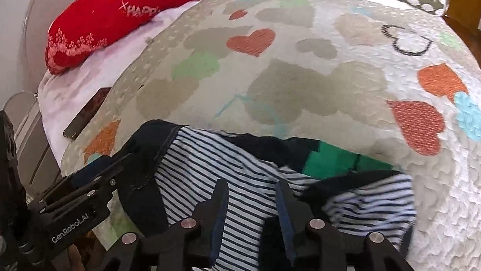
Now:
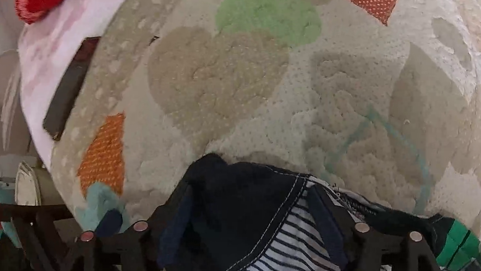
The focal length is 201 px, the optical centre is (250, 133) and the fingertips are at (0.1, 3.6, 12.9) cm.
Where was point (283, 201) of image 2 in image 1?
[167, 137]
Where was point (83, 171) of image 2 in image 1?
[88, 149]
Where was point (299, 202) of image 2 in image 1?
[177, 137]
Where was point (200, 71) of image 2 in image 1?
[159, 96]
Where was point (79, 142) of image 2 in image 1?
[90, 135]
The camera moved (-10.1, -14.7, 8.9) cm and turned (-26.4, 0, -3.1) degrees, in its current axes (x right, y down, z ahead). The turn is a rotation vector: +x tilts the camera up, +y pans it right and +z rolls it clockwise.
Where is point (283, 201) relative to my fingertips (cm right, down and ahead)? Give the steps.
Match in image 1: (167, 137)
Lens distortion: small
Corrected for the turn = (167, 137) rotated by (26.4, 0, 3.1) degrees = (160, 33)
Disparity in y = 33 - 201 = -168 px
Pixels from centre = 33 - 133 = -100 px
Depth = (focal length * move down - pixels from centre * move ahead) / disparity = (201 * (-14.7) - (-100) * 8.9) / (-168) = (-2954.7 - (-890)) / (-168) = -2064.7 / (-168) = 12.3 cm
Right of the camera: about 2.2 cm
Down from the camera: about 4.4 cm
From the fingertips = (right, down, depth) - fingertips = (2.2, 4.4, 12.3) - (0.1, 3.6, 12.9) = (2.1, 0.8, -0.6) cm
Between the fingers? maybe
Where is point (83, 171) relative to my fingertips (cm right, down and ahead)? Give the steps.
Match in image 1: (88, 149)
Lens distortion: too large to triangulate
Depth by eye: about 15.7 cm
Right of the camera: about -17.9 cm
Down from the camera: about 4.1 cm
From the fingertips = (right, down, depth) - fingertips = (-17.9, 4.1, 15.7) - (0.1, 3.6, 12.9) = (-18.0, 0.5, 2.8) cm
Between the fingers? no
